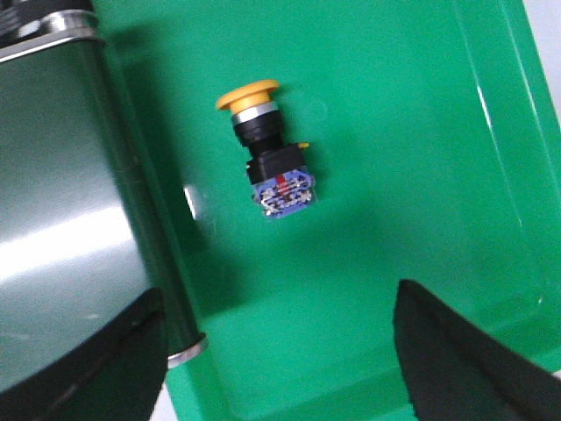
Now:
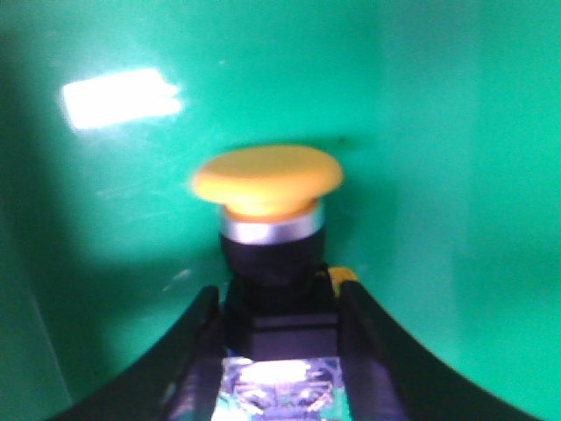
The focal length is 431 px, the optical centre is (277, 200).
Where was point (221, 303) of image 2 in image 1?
on the gripper
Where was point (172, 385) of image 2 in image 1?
on the gripper
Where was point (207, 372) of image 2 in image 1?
on the gripper
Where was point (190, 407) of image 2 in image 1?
on the gripper
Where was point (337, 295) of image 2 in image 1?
on the gripper
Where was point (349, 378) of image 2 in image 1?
on the gripper
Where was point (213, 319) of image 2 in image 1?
on the gripper
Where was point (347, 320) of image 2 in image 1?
on the gripper
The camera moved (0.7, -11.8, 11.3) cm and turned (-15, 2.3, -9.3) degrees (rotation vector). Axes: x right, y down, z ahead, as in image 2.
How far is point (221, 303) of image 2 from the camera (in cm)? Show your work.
Match in image 1: it moves with the camera, so can't triangulate
Estimated depth: about 10.1 cm
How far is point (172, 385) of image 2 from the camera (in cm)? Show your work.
Match in image 1: it moves with the camera, so can't triangulate
Estimated depth: about 7.1 cm
